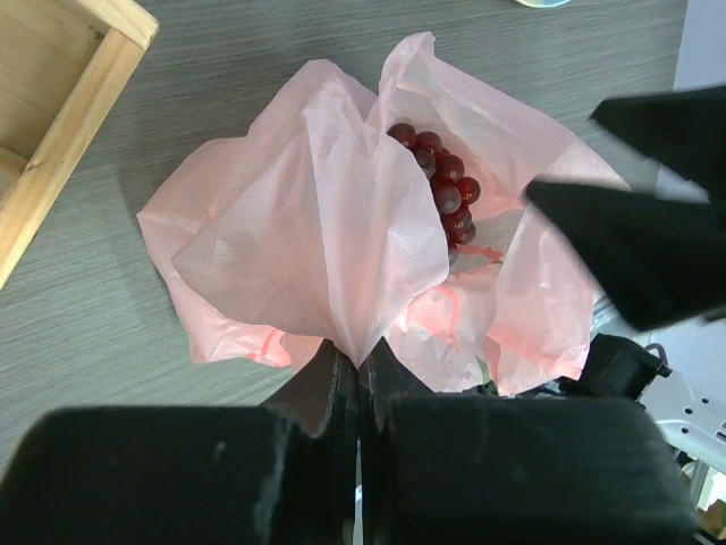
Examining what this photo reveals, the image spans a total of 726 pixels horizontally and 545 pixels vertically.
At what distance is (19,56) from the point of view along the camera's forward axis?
0.230m

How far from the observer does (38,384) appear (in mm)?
287

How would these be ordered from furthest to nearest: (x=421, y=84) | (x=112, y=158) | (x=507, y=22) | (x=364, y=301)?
(x=507, y=22) → (x=112, y=158) → (x=421, y=84) → (x=364, y=301)

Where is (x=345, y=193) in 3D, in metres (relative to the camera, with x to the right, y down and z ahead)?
(-0.006, -0.024, 0.132)

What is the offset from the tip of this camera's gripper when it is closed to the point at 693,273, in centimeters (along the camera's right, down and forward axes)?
(13.0, -1.9, 2.0)

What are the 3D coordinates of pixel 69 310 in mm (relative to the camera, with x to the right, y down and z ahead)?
(-189, 23, 283)

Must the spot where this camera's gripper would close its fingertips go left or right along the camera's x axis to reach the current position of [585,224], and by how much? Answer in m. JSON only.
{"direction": "right", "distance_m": 0.100}

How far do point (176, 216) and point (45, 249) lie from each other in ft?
0.262

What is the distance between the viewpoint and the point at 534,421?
33 millimetres

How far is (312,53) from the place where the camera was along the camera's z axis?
312 millimetres

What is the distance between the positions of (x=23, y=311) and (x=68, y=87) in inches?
5.37

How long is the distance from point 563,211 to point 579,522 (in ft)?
0.622

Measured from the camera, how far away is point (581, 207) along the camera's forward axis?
7.46 inches

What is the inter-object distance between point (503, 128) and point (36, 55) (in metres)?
0.257

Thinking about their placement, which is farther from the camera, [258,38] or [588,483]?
[258,38]

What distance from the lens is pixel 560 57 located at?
1.454 ft

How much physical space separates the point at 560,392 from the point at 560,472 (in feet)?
1.727

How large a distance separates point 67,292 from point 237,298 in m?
0.191

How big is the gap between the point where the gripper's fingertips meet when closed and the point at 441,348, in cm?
19.4

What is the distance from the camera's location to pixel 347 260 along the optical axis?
0.124m

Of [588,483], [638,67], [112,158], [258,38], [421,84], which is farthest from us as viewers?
[638,67]

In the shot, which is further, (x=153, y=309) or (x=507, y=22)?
(x=507, y=22)

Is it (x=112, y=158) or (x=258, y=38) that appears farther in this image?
(x=258, y=38)

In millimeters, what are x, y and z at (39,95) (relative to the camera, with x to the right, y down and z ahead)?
(-176, -97, 239)

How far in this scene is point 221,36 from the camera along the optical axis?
0.279m

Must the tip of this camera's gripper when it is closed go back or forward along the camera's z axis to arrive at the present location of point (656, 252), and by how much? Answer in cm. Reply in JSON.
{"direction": "forward", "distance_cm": 2.6}

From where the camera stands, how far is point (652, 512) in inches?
1.13
